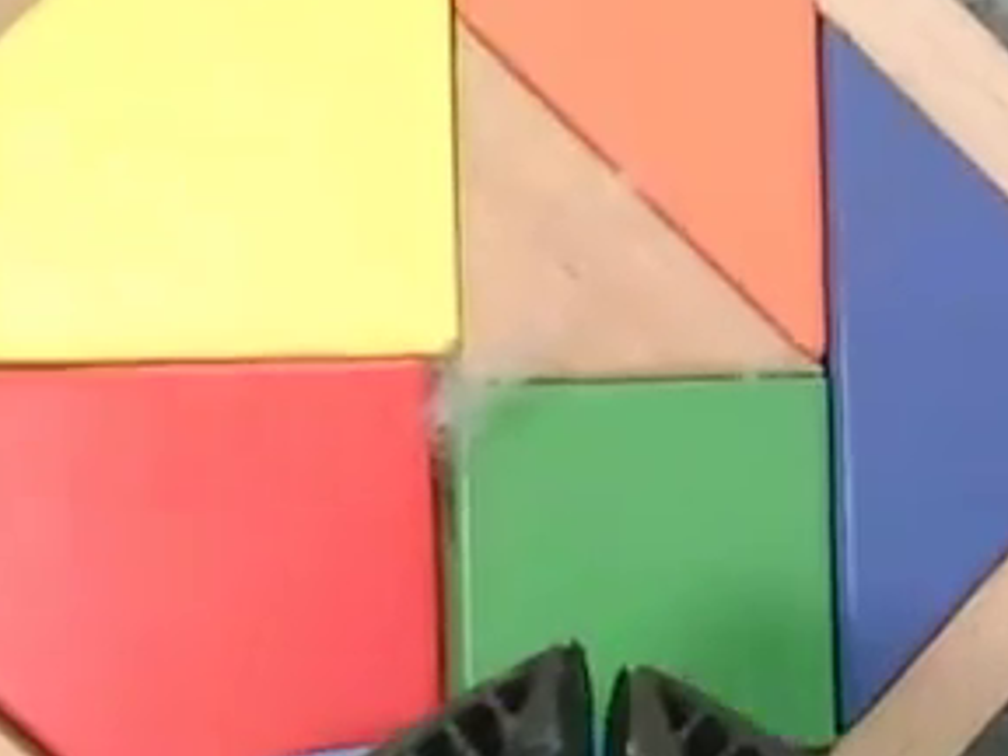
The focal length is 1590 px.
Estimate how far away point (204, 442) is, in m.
0.16
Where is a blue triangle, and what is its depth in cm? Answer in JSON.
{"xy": [964, 369], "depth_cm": 16.5}
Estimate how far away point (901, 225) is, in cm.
16.5
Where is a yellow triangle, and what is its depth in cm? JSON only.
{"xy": [176, 106], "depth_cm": 15.9}
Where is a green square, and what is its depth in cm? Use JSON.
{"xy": [642, 533], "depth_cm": 15.9}
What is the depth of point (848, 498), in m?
0.16
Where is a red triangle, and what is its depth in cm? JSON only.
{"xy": [89, 565], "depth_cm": 15.6}
